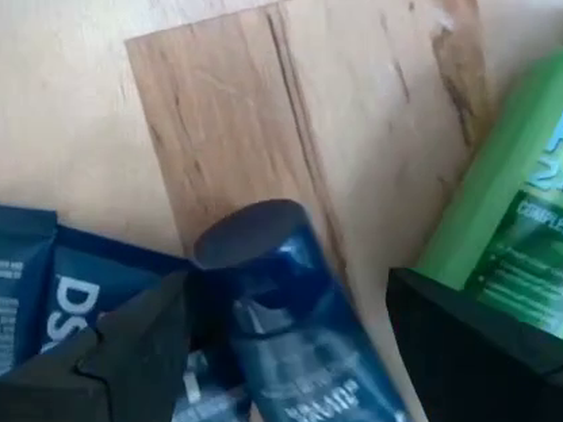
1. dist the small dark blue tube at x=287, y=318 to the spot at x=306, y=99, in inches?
2.2 inches
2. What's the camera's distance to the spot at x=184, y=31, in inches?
4.2 inches
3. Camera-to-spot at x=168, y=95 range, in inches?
4.3 inches
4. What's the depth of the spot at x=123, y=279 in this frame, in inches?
4.4 inches
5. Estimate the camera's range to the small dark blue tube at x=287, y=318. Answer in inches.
3.8 inches
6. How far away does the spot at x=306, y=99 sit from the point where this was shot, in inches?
4.5 inches
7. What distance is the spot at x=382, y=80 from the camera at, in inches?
4.5 inches
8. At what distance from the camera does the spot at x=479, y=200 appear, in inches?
4.0 inches
